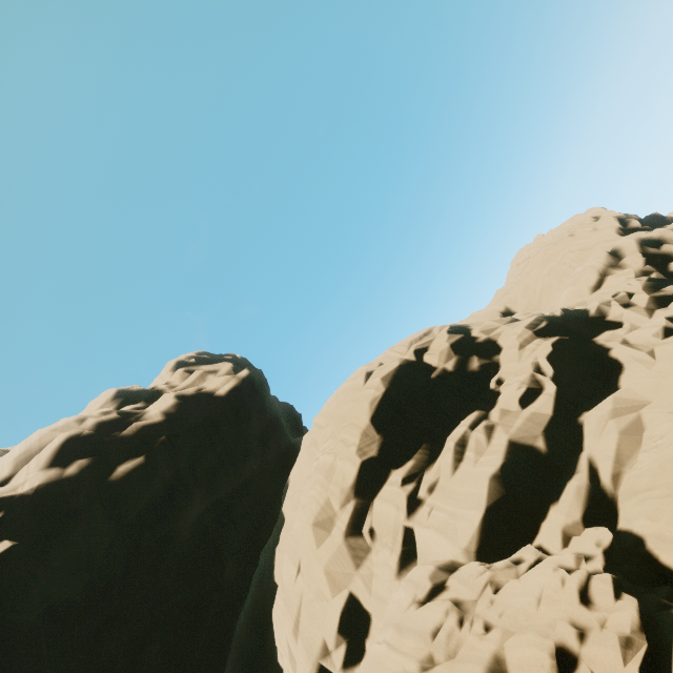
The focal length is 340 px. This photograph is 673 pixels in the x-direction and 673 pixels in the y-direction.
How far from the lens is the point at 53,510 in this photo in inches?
764

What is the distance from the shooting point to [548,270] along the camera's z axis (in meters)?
31.7

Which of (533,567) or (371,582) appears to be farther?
(371,582)

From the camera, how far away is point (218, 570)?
21078 millimetres

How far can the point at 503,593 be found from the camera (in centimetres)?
788

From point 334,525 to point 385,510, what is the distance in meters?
2.09

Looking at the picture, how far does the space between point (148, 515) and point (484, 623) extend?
68.6 ft

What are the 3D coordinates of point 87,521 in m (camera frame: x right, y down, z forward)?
(-14.62, 10.85, 19.78)

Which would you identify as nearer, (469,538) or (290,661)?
(469,538)

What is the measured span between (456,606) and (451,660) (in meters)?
1.38

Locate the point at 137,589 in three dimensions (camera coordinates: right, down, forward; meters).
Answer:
(-11.24, 14.27, 18.98)

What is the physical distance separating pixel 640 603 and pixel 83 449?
98.8ft

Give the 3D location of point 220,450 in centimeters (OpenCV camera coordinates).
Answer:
(-920, 903, 2664)

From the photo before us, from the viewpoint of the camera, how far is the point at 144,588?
19203 millimetres

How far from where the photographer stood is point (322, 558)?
1209 cm

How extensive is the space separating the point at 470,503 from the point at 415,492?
7.01 ft

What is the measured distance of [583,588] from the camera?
22.0ft

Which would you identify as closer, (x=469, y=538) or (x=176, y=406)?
(x=469, y=538)

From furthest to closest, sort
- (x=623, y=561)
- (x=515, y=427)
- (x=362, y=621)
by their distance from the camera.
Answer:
1. (x=515, y=427)
2. (x=362, y=621)
3. (x=623, y=561)

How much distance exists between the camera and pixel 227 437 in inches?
1096

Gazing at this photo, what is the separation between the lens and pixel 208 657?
17.3 metres

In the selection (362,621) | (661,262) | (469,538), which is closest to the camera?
(469,538)

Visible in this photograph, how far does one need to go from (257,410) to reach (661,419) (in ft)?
94.4
